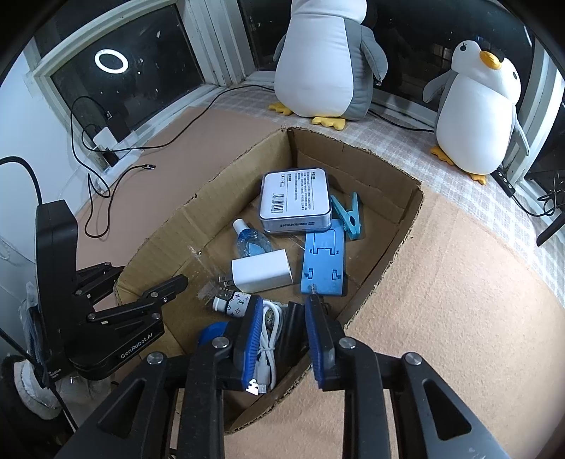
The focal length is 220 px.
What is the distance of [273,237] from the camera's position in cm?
22.6

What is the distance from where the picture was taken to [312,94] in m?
0.282

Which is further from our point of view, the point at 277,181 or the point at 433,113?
the point at 433,113

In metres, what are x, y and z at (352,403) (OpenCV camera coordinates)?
(0.020, 0.047, 0.050)

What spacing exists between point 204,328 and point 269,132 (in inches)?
12.02

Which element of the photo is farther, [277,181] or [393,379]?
[277,181]

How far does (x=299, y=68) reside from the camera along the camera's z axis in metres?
0.258

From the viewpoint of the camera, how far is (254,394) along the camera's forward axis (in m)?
0.155

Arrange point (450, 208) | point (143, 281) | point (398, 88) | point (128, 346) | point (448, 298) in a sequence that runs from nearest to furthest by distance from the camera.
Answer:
point (128, 346) → point (448, 298) → point (143, 281) → point (450, 208) → point (398, 88)

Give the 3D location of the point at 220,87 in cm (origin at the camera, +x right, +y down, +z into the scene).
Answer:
(-18.6, -45.8, 49.4)

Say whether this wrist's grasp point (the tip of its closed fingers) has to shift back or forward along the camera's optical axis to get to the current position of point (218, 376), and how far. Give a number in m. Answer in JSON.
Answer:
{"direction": "back", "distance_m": 0.065}

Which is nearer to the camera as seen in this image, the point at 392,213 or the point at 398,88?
the point at 392,213

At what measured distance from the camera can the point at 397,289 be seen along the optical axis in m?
0.185

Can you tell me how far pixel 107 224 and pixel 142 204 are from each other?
92 mm

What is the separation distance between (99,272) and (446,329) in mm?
348

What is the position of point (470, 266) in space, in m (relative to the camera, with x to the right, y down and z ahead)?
(0.209, 0.024, 0.177)

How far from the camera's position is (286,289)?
0.199 meters

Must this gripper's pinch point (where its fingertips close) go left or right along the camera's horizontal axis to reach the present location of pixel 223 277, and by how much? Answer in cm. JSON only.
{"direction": "left", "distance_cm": 6.2}

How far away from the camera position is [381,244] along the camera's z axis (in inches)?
7.85

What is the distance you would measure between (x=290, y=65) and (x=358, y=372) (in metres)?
0.394

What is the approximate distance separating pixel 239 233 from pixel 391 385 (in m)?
0.192

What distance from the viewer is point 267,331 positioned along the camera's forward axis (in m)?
0.168

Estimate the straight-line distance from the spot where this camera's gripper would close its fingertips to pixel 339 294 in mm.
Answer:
69

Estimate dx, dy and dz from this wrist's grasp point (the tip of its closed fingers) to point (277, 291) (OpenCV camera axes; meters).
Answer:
(-0.007, 0.007, 0.069)

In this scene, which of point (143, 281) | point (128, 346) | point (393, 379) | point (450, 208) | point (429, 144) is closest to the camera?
point (393, 379)

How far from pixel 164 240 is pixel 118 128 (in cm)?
39.0

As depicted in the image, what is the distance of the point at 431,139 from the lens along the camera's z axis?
28.0 centimetres
